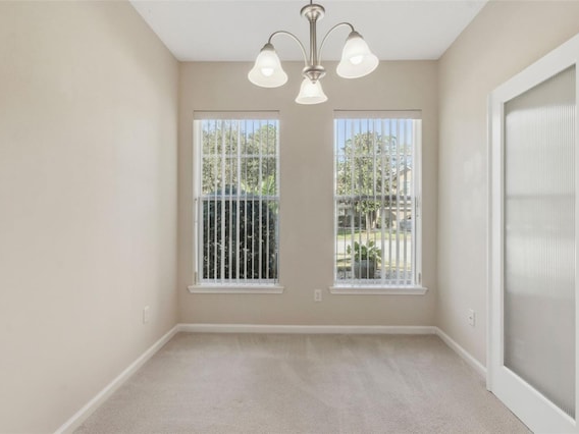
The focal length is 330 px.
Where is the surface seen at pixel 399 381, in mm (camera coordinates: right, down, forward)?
(797, 1194, 2396)

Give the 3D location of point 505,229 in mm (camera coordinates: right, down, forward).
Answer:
(1405, 82, 2129)

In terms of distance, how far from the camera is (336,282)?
3445mm

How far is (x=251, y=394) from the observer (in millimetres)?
2252

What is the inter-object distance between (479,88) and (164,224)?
2.92 meters

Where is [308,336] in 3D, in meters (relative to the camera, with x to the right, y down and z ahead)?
(0.19, 1.19, 3.31)

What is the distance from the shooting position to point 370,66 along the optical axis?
1.60 meters

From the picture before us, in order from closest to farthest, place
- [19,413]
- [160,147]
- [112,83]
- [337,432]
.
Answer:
[19,413], [337,432], [112,83], [160,147]

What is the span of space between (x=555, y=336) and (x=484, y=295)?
738 millimetres

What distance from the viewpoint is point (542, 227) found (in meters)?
1.81

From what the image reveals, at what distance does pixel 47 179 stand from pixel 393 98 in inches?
118

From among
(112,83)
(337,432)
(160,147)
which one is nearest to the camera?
(337,432)

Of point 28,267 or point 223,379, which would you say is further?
point 223,379

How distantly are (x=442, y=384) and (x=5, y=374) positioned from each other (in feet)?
8.33

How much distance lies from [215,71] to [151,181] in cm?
139

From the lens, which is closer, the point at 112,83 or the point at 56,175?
the point at 56,175

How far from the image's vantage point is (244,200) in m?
3.50

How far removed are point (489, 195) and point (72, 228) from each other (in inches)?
104

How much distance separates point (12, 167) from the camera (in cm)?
152

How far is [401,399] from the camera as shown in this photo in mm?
2166

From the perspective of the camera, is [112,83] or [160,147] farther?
[160,147]

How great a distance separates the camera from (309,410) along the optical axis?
6.77 ft

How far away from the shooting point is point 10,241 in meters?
1.52
